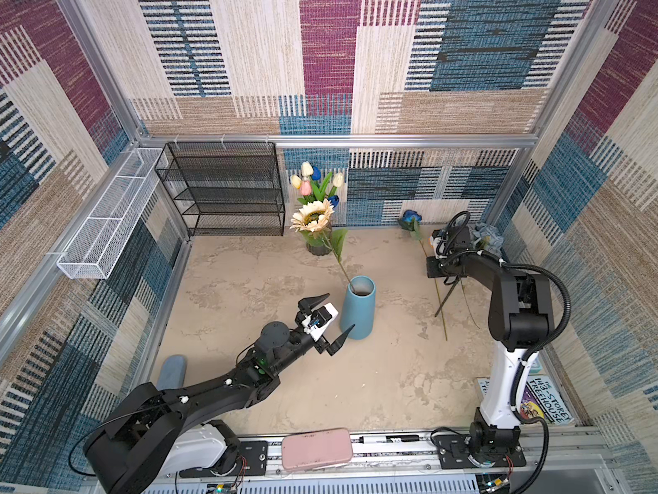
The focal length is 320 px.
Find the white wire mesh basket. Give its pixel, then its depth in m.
(120, 207), 1.018 m
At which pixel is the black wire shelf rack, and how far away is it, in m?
(217, 188), 1.130 m
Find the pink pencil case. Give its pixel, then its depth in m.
(301, 451), 0.737 m
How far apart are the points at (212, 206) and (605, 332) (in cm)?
123.0
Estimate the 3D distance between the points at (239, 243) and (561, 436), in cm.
112.3
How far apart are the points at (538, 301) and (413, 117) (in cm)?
63.4
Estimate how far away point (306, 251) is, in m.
1.16
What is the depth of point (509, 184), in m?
1.11
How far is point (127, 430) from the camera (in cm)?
44.9
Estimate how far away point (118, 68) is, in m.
0.81
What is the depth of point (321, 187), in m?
0.95
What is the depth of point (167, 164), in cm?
95.3
